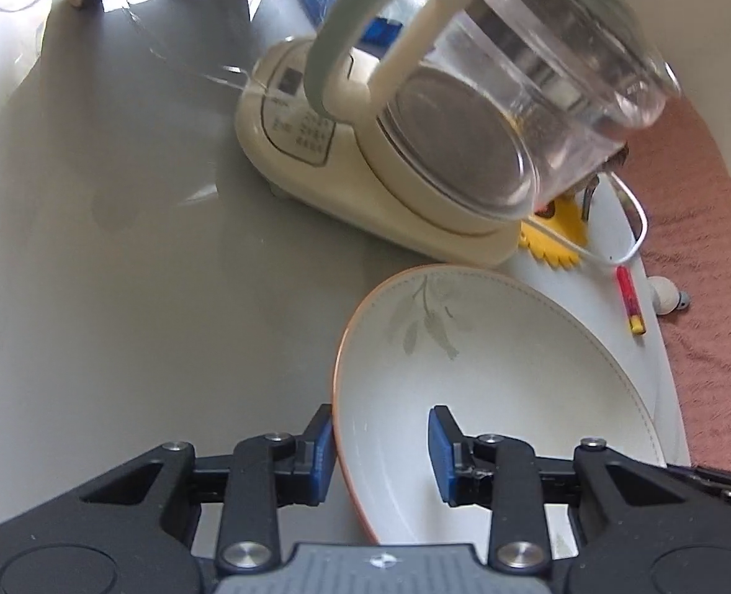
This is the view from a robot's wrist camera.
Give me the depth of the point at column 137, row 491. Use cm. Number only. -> 8.3
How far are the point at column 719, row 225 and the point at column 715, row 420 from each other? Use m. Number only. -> 0.672
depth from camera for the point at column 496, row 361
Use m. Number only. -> 0.210
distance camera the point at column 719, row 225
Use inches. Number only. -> 50.8
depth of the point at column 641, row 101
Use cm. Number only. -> 21.4
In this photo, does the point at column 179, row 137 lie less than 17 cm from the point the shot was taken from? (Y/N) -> N
